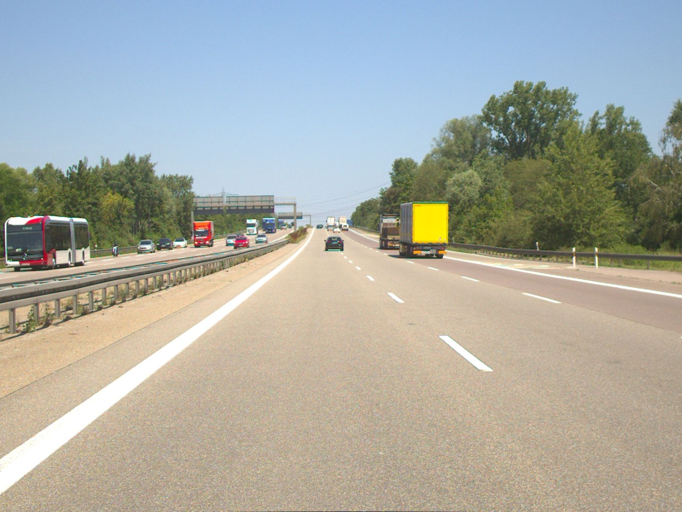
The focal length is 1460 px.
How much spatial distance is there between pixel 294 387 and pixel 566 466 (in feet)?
17.8

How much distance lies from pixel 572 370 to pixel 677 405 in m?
3.50

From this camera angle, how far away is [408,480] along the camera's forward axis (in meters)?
9.28

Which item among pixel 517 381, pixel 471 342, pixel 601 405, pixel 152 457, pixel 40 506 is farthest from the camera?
pixel 471 342

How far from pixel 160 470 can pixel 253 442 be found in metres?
1.45

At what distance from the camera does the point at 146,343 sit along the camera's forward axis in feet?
67.5

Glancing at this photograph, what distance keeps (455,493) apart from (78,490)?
2.31 metres

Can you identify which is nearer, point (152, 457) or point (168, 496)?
point (168, 496)

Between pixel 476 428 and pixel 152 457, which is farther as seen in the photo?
pixel 476 428

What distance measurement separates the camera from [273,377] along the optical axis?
52.5ft

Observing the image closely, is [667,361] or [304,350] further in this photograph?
[304,350]

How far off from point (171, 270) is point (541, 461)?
3133 centimetres

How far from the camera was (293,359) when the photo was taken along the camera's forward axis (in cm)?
1829

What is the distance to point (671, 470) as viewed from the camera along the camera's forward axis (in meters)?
9.74

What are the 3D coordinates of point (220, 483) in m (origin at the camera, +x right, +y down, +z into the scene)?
(-0.75, 1.41, 9.13)

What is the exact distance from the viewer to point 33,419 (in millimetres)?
12311

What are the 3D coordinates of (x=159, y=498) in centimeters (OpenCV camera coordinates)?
(-107, 142, 862)

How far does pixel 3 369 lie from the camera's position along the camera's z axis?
1692 centimetres

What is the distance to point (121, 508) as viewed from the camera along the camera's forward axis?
8.19 meters

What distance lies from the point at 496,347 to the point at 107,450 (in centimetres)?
1048

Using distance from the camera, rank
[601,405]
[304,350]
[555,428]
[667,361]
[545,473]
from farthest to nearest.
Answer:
[304,350]
[667,361]
[601,405]
[555,428]
[545,473]

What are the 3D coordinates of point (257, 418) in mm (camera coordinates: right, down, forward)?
(-709, 1367, 12394)

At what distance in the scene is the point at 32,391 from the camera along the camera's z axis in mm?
14412
